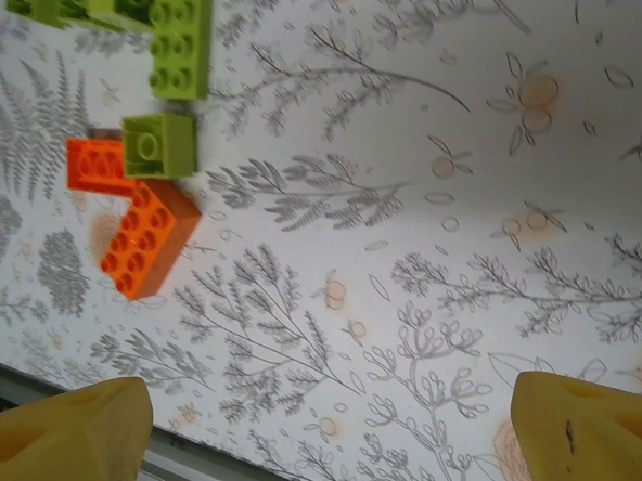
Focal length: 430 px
remaining end effector advance to the orange lego located at (157, 224) (centimetres)	13.2
remaining end effector advance to the green lego located at (157, 140) (centimetres)	14.4
gripper-frame vertical shift to the green lego located at (157, 140) (centimetres; count down as positive)	-2.4
the orange lego located at (157, 224) side relative to gripper (left/right)	left
left or right from the jaws to the green lego located at (157, 140)	left
